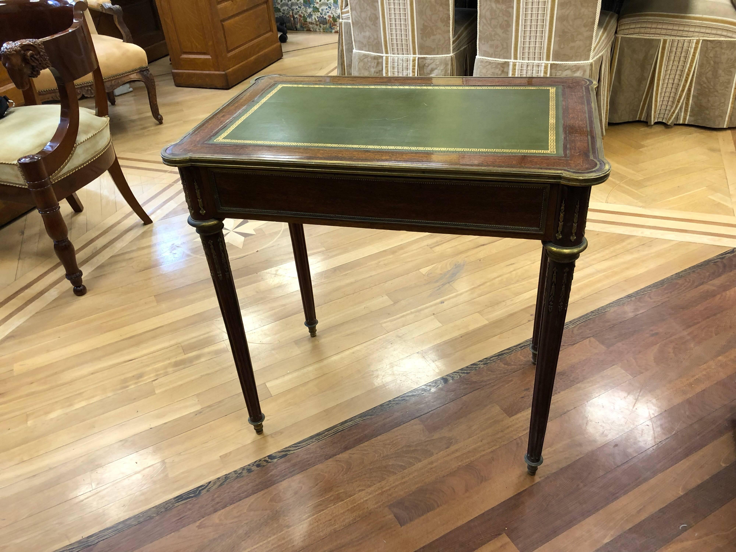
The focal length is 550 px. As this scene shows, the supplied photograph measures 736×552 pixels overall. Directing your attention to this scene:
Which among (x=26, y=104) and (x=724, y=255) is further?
(x=26, y=104)

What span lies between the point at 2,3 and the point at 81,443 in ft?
5.58

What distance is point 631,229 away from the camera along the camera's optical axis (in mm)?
2146

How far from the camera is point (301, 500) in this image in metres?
1.27

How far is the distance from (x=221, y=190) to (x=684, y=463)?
1209 mm

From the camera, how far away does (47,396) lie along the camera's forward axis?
62.9 inches

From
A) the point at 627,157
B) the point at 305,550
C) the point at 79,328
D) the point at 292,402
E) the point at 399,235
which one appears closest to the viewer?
the point at 305,550

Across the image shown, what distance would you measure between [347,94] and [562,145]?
0.51 m

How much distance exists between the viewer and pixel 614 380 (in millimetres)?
1511

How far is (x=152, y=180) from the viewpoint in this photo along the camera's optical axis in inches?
110

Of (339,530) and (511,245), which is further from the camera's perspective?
(511,245)

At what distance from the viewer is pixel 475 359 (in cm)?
162

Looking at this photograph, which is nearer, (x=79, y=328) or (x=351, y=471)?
(x=351, y=471)

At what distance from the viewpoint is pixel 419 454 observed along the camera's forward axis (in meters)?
1.35

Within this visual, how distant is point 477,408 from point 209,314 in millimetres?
956

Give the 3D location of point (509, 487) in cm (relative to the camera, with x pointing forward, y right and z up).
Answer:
(126, 33, -49)

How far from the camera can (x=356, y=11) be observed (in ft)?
8.37

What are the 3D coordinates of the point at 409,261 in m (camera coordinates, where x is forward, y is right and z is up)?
(2.07, 0.16, 0.06)

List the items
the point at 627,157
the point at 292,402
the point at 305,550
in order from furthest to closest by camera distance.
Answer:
the point at 627,157
the point at 292,402
the point at 305,550

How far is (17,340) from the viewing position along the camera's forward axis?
182 centimetres

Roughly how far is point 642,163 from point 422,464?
2.00 metres

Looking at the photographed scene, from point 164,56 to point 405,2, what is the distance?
3172mm

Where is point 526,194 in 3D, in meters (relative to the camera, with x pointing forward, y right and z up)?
(0.89, 0.26, 0.13)
